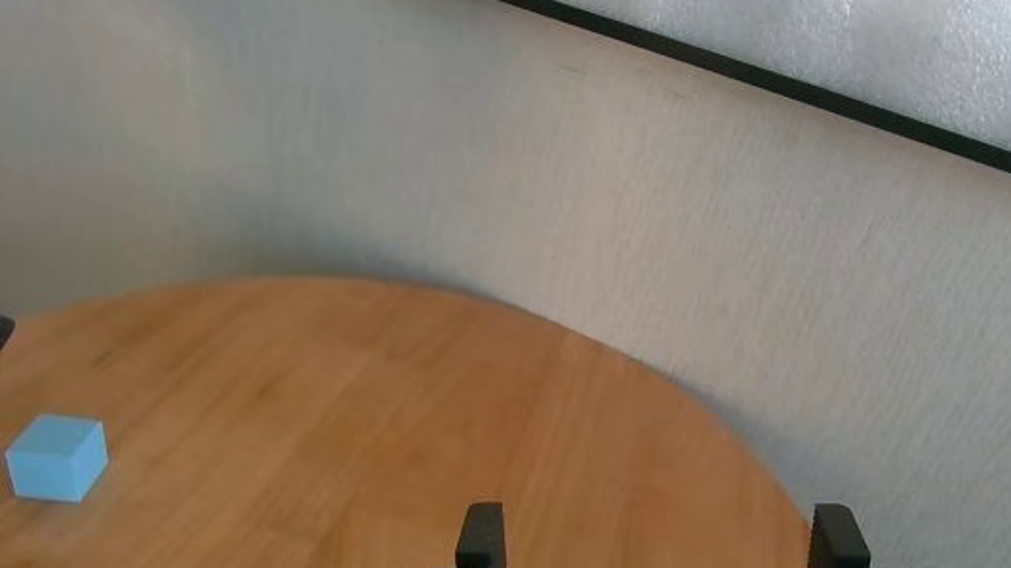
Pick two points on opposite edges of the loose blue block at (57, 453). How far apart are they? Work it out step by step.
True span ≈ 4.4 cm
Endpoints: (54, 502), (61, 415)
Span in pixels = √((61 − 54)² + (502 − 415)²) = 87 px
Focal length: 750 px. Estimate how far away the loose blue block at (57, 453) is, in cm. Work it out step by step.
Distance from the camera = focal length × true span / span in pixels = 750 × 4.4 / 87 = 37.9 cm
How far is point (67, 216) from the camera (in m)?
0.85
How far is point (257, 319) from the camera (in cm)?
54.8
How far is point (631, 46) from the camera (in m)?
0.51
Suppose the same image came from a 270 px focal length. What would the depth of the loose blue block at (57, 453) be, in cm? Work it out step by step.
Distance from the camera = focal length × true span / span in pixels = 270 × 4.4 / 87 = 13.7 cm
